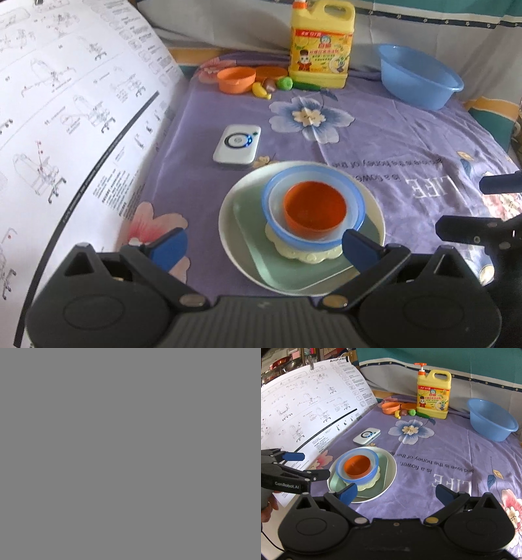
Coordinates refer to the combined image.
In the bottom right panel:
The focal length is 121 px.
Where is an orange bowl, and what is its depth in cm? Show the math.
Position in the image: (357, 467)
Edge pixels: (345, 472), (370, 460)
Apparent size = √((370 − 345)² + (472 − 460)²) = 28 px
Actual size ≈ 6.4 cm
Distance = focal length × actual size / apparent size = 121 × 6.4 / 28 = 27.7 cm
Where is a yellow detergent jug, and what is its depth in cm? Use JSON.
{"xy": [433, 395], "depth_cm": 45.7}
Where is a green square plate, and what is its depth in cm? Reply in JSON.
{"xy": [383, 472], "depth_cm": 29.1}
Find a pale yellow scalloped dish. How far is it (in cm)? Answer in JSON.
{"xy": [373, 480], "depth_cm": 27.2}
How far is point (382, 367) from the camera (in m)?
0.582
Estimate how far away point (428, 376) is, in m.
0.418
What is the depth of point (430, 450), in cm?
36.3
